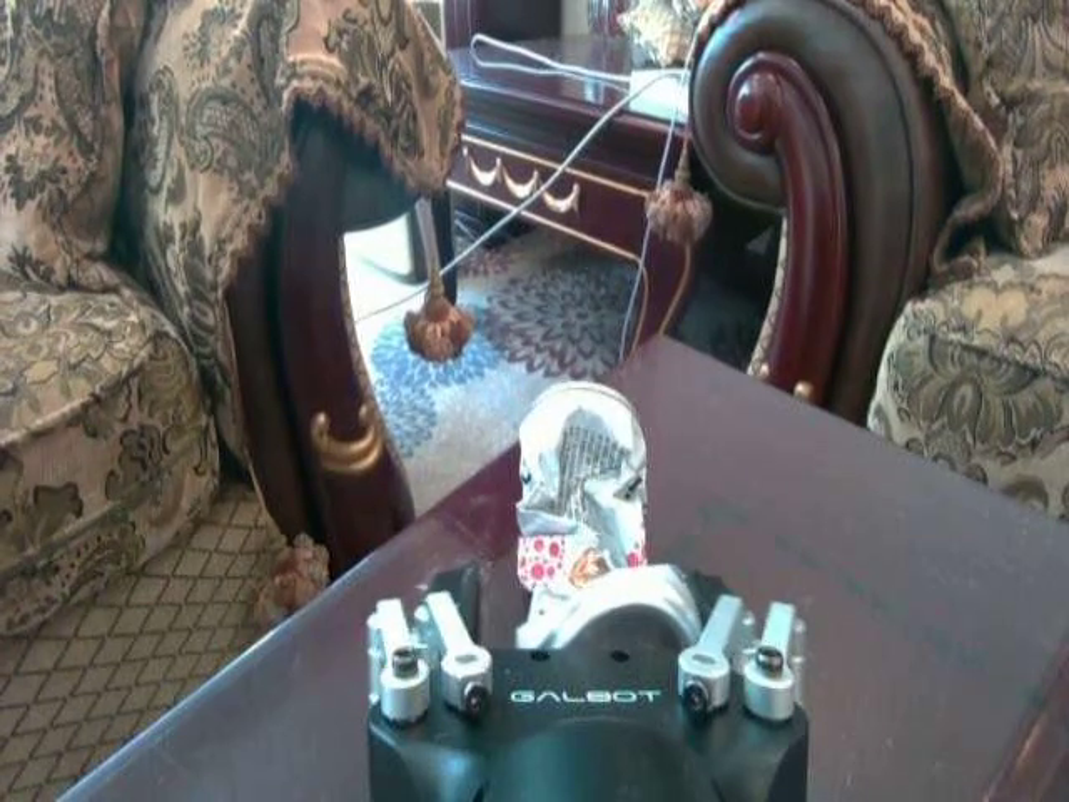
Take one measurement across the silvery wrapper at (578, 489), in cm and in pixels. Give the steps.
Physical size: about 4.4 cm
Edges: (523, 489), (645, 489)
Size in pixels = 645 - 523 = 122 px
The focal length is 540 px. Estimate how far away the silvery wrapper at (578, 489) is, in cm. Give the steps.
Depth = focal length * physical size / size in pixels = 540 * 4.4 / 122 = 19.5 cm
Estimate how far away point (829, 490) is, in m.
0.277
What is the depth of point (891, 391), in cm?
64.0
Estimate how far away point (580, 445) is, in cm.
19.9
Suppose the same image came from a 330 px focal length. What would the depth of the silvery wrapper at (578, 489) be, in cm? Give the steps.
Depth = focal length * physical size / size in pixels = 330 * 4.4 / 122 = 11.9 cm
